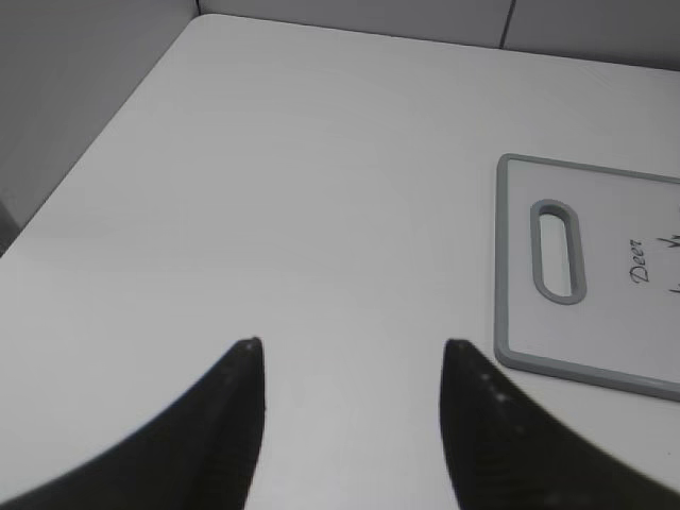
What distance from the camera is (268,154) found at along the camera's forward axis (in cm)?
52.3

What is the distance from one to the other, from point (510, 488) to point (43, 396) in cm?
36.6

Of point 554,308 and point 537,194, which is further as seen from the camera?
point 537,194

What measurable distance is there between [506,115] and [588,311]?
255 millimetres

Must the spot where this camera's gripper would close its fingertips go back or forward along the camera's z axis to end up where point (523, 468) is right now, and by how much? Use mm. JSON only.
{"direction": "back", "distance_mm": 50}

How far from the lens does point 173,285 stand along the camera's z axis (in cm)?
41.7

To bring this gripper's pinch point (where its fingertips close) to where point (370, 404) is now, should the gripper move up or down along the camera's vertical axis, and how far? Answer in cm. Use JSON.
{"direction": "down", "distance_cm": 8.1}

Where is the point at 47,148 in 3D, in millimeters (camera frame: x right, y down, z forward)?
(-262, -80, 467)

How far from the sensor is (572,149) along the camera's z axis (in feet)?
1.76

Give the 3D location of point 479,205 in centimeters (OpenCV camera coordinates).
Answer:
(12.6, -3.0, 48.2)

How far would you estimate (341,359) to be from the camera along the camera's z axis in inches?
14.85

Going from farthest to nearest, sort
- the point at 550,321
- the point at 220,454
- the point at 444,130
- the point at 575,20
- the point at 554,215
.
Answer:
the point at 575,20 > the point at 444,130 > the point at 554,215 > the point at 550,321 > the point at 220,454

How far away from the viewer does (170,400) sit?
35.5 cm

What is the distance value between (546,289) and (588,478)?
373 millimetres

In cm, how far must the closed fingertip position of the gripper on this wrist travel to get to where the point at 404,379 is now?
26.1

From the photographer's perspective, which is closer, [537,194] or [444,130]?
[537,194]

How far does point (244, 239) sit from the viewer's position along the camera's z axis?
449 mm

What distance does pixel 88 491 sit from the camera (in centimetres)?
6.4

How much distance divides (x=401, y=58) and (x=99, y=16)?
33.5cm

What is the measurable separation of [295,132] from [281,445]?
323 mm

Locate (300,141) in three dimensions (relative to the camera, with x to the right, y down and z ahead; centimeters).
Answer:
(-4.4, -9.9, 53.8)

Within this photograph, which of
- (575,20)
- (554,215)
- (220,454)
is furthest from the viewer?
(575,20)

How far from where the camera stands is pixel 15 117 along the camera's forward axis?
42.6 cm

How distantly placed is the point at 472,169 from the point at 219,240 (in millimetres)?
253

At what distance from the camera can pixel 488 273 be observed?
0.43 meters

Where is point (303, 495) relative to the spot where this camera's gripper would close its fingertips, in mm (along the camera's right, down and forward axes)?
(-26, 124, 198)
